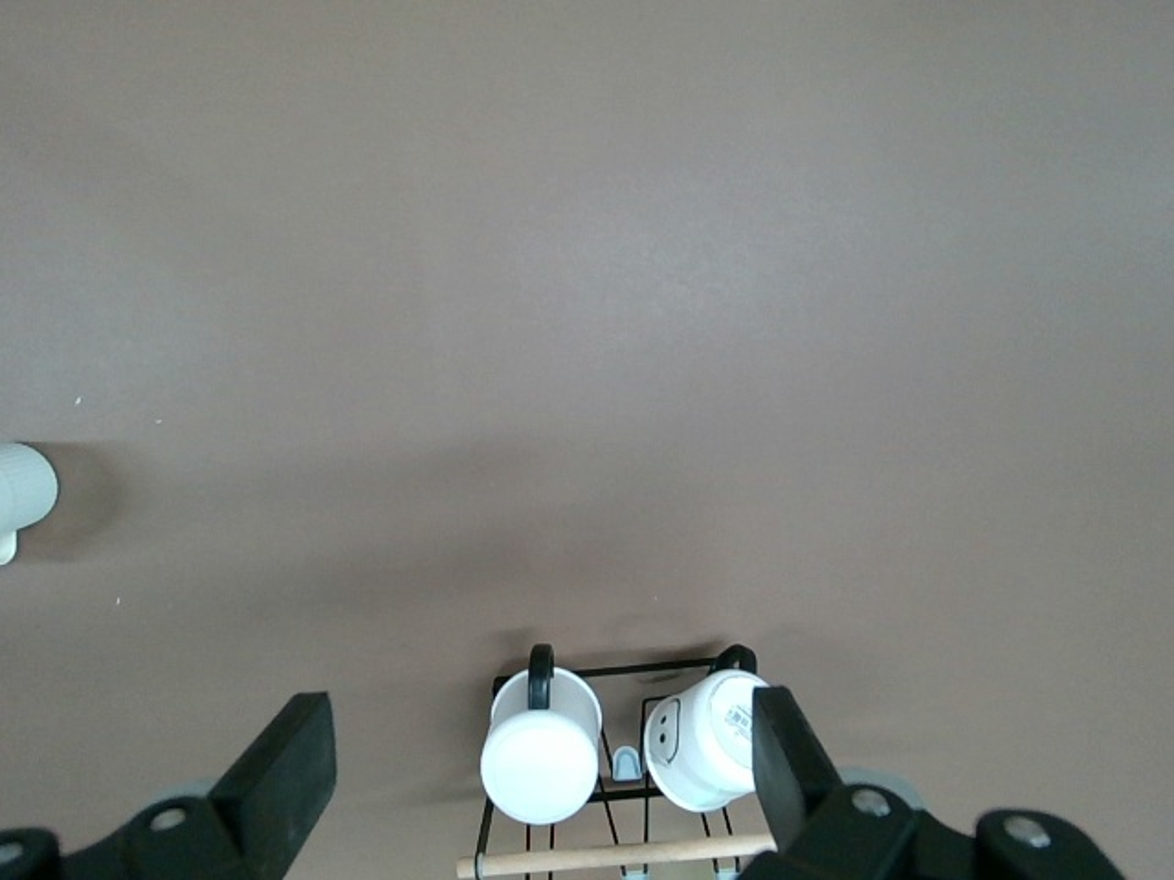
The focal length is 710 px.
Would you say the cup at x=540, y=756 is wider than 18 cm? No.
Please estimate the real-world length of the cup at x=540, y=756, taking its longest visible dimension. About 12.9 cm.
